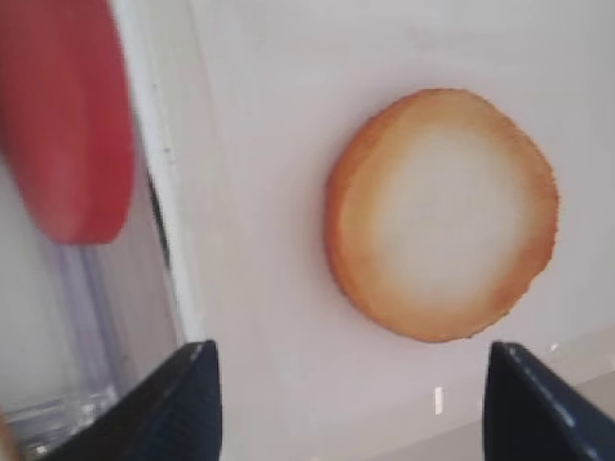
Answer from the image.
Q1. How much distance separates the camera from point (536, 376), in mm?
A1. 99 millimetres

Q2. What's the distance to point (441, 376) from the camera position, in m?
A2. 0.267 metres

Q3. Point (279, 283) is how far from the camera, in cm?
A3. 23.2 centimetres

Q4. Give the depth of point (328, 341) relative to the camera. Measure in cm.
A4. 24.4 centimetres

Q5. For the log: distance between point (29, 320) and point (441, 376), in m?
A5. 0.159 metres

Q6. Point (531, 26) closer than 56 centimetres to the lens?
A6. yes

